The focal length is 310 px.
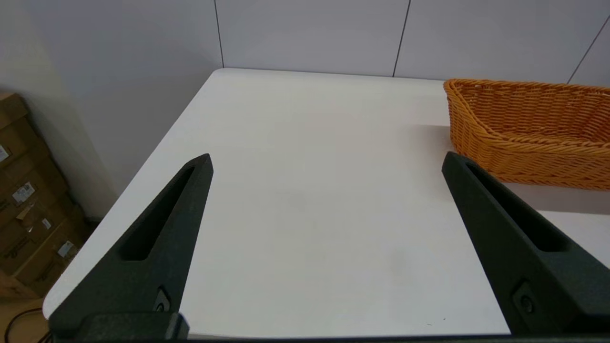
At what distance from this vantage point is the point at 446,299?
0.311 m

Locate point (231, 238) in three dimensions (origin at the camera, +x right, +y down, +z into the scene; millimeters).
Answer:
(-88, 72, 349)

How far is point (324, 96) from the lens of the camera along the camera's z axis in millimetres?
620

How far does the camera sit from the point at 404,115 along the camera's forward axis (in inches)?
23.19

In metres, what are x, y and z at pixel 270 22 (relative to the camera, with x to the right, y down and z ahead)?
(-0.082, -0.320, 0.637)

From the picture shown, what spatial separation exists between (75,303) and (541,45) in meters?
0.876

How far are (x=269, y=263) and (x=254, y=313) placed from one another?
2.15 inches

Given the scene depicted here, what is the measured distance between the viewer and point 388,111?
598mm

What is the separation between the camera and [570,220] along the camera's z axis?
0.408 m

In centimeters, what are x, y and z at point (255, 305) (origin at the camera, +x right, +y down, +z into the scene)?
(-5.2, 12.4, 29.3)

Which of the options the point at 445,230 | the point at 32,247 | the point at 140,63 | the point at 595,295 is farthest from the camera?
the point at 32,247

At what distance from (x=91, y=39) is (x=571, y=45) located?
3.410 feet

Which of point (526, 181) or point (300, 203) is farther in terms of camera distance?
point (526, 181)

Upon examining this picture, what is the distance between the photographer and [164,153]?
45.2cm

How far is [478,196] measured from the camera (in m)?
0.101

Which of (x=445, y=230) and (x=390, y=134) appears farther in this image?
(x=390, y=134)

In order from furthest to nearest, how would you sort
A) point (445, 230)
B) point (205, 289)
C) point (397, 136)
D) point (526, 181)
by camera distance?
point (397, 136) > point (526, 181) > point (445, 230) > point (205, 289)

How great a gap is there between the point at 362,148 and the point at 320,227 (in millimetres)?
182

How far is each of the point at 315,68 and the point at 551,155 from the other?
0.484 meters

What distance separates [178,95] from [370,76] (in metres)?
0.462

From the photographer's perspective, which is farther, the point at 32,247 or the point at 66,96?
the point at 32,247

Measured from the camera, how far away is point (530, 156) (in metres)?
0.404

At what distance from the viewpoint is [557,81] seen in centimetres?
71.9
